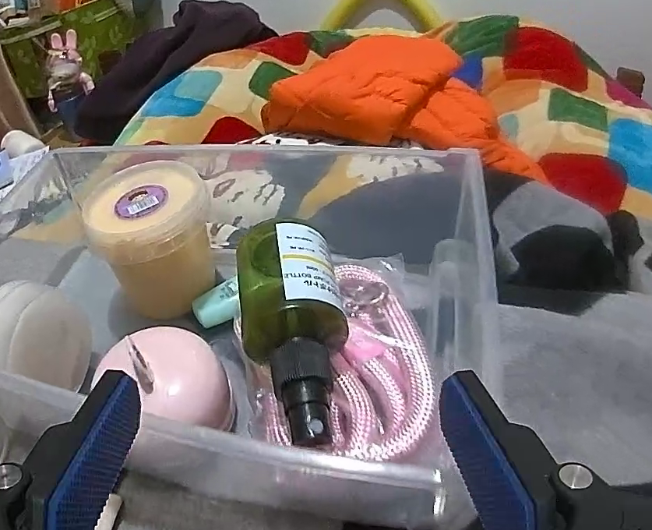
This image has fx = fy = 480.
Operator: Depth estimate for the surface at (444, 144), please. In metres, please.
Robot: 0.439 metres
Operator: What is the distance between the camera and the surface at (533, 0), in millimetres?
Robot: 1369 millimetres
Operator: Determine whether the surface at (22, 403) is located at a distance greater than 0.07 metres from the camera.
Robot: yes
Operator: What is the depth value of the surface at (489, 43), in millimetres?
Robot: 772 millimetres
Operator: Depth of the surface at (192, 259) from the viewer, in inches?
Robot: 9.2 inches
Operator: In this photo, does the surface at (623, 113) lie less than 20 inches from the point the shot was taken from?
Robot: no
